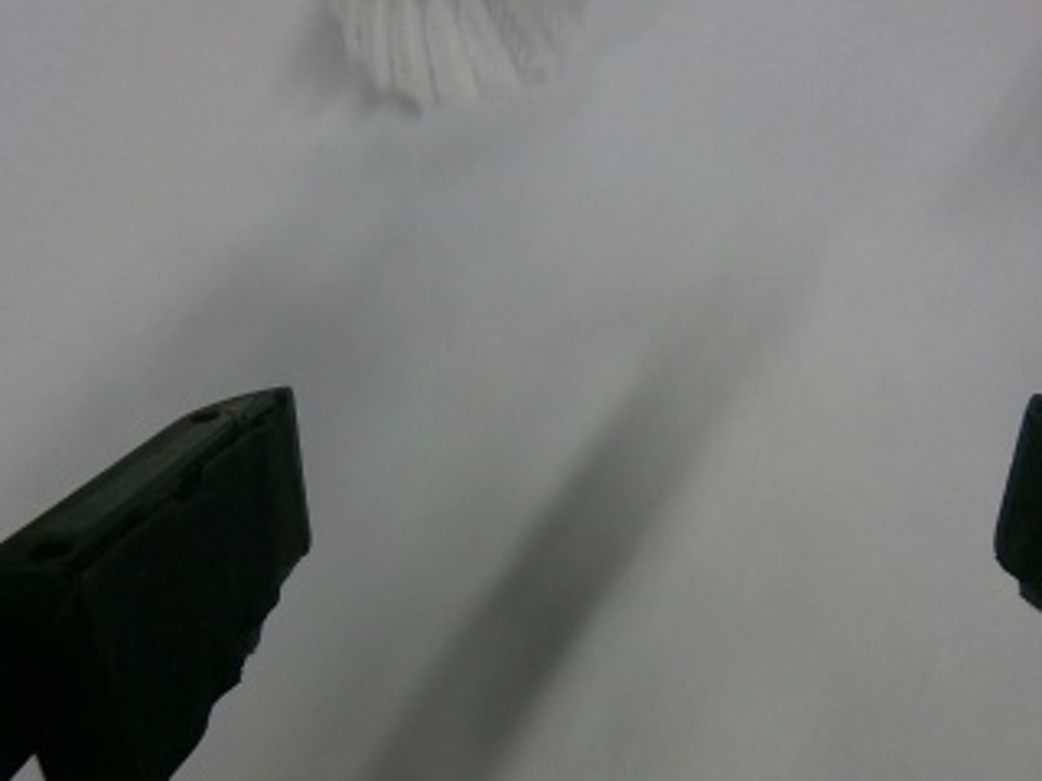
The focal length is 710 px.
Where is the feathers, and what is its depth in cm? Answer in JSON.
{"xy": [457, 43], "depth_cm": 19.0}
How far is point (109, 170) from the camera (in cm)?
17.6
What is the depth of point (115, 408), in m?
0.168
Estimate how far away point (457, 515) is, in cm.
17.2
